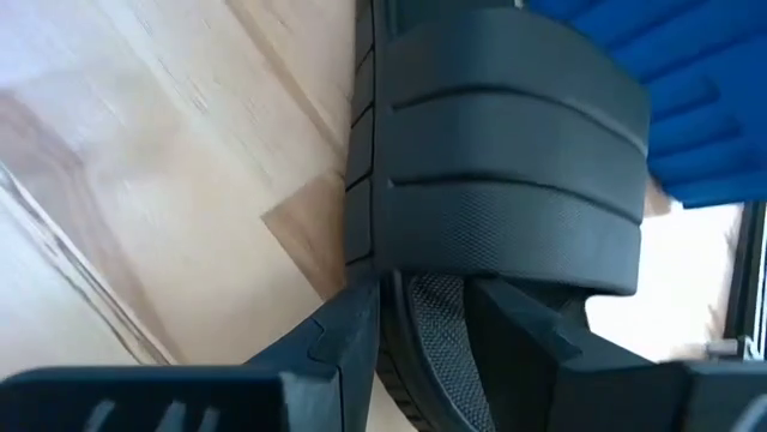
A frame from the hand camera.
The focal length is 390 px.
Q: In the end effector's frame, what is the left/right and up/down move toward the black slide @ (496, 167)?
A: 0.019 m right, 0.030 m up
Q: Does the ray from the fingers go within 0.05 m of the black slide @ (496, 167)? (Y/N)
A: Y
